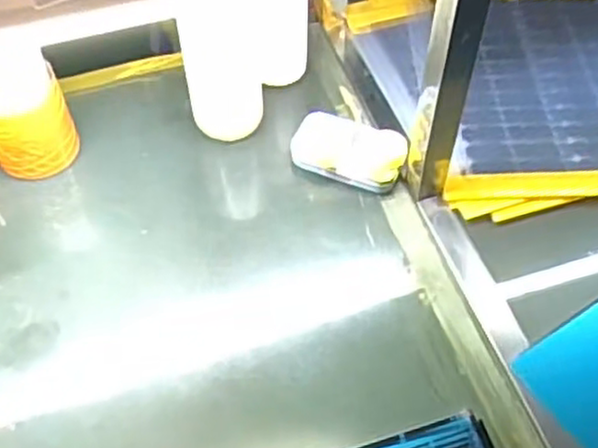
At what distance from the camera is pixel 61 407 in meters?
0.580

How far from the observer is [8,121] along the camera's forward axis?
654 millimetres

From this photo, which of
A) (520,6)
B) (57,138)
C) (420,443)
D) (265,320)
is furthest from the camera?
(520,6)

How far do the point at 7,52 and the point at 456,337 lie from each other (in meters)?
0.456

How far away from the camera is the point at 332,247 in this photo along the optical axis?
0.670 m

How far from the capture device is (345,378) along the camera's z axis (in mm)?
598

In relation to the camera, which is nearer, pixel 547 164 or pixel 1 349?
pixel 1 349

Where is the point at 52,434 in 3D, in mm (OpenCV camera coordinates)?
(-193, 166, 569)

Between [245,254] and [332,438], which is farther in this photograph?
[245,254]

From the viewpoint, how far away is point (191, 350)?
1.959 feet

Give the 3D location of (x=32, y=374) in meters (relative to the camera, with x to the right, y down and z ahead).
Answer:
(-0.218, 0.123, 0.594)

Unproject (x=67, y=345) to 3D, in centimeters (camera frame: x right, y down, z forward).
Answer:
(-19.4, 10.2, 60.7)

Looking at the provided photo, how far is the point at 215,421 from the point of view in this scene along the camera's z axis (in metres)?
0.570

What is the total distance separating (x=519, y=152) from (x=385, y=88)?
156 millimetres

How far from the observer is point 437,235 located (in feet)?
2.209

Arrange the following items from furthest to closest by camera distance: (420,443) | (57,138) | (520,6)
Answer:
(520,6), (57,138), (420,443)

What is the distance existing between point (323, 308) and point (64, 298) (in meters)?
0.227

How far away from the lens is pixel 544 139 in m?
0.722

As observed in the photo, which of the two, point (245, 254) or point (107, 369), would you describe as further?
point (245, 254)

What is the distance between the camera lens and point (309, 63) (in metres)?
0.788

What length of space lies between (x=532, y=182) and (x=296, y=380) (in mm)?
294

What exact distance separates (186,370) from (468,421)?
22.9 centimetres

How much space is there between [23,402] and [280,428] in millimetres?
208
